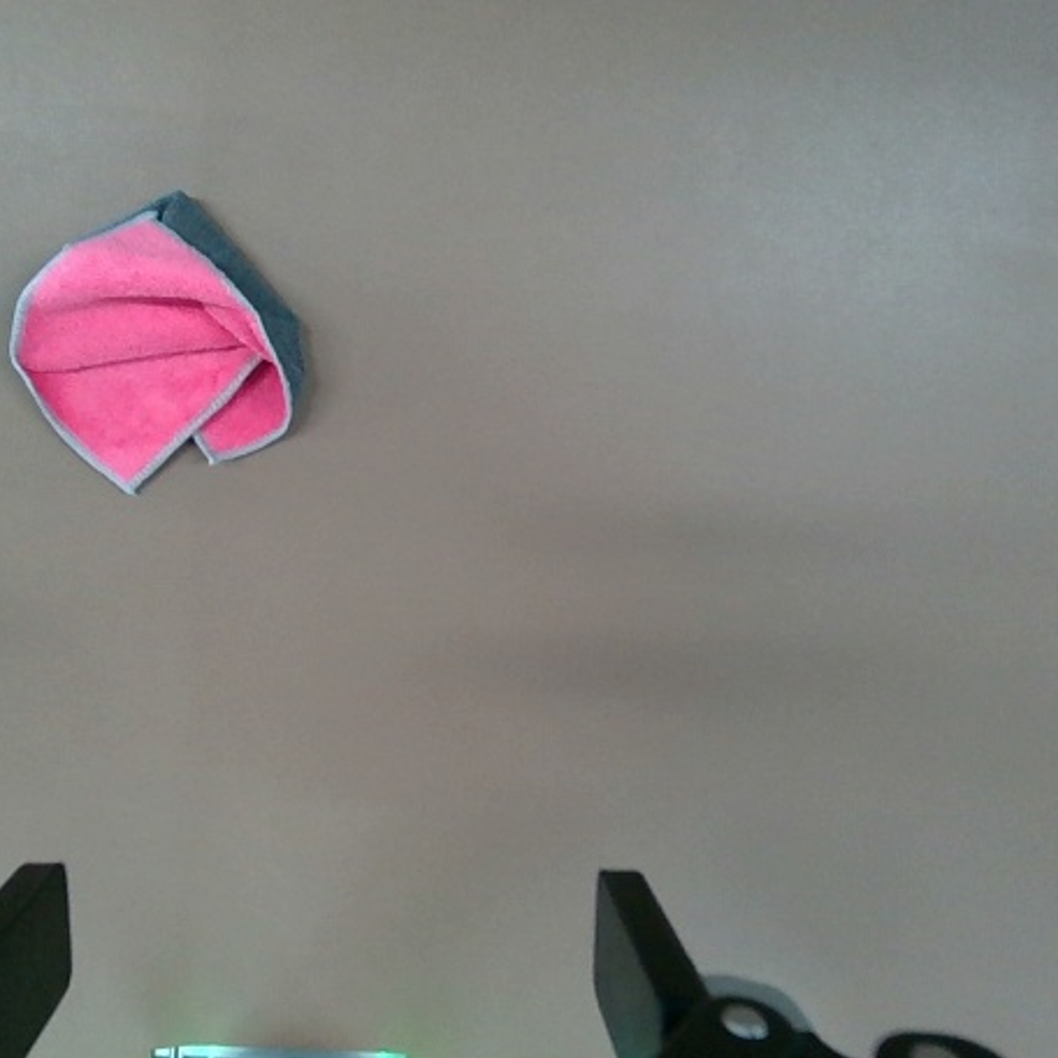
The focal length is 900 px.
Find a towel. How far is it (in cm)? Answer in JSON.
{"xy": [154, 342], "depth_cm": 51.0}
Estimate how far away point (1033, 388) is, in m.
0.558
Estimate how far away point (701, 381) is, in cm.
54.7
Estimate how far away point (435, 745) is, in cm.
60.8
